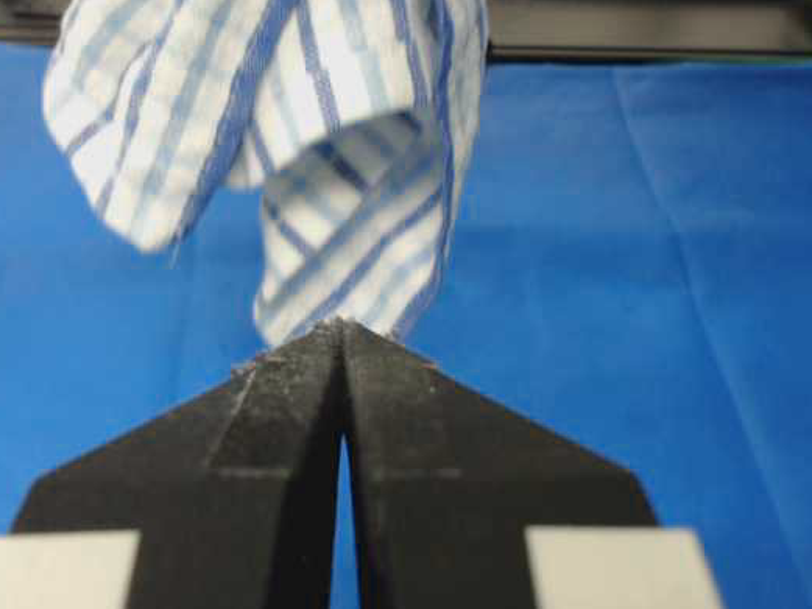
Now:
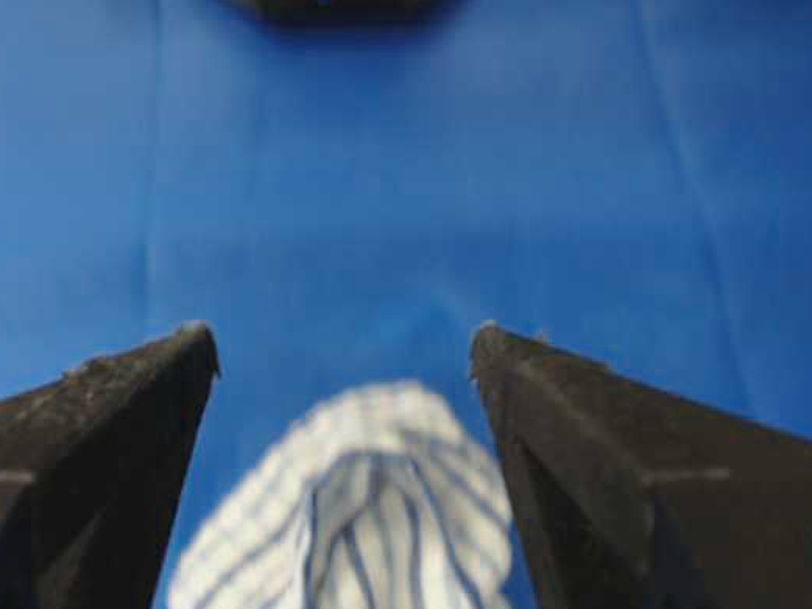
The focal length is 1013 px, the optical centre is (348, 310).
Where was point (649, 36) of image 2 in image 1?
[627, 112]
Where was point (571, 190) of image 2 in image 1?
[561, 213]
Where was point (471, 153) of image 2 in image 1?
[476, 186]
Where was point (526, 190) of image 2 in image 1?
[522, 213]
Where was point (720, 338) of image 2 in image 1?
[690, 316]
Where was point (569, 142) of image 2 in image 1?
[560, 181]
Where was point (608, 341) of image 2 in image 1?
[593, 316]
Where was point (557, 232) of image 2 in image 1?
[549, 241]
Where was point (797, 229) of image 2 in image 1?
[755, 243]
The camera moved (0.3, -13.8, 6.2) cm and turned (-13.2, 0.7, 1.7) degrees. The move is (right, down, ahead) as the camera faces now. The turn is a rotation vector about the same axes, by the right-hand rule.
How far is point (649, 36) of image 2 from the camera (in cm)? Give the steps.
In image 1: (627, 112)
Lens distortion: small
Without the rotation = (627, 112) rotated by (13.2, -0.7, -1.7) degrees = (625, -154)
Shift in y = -154 - 36 = -190 px
Pixels from centre = -154 - 310 = -464 px
Depth = (focal length · move down - pixels from centre · move ahead) / shift = (1013 · (-13.8) - (-464) · 6.2) / (-190) = (-13979.4 - (-2876.8)) / (-190) = -11102.6 / (-190) = 58.4 cm
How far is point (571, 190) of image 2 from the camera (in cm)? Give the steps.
In image 1: (561, 213)
Lens distortion: small
Without the rotation = (561, 213) rotated by (13.2, -0.7, -1.7) degrees = (552, -38)
Shift in y = -38 - 190 = -228 px
Pixels from centre = -38 - 310 = -348 px
Depth = (focal length · move down - pixels from centre · move ahead) / shift = (1013 · (-13.8) - (-348) · 6.2) / (-228) = (-13979.4 - (-2157.6)) / (-228) = -11821.8 / (-228) = 51.8 cm
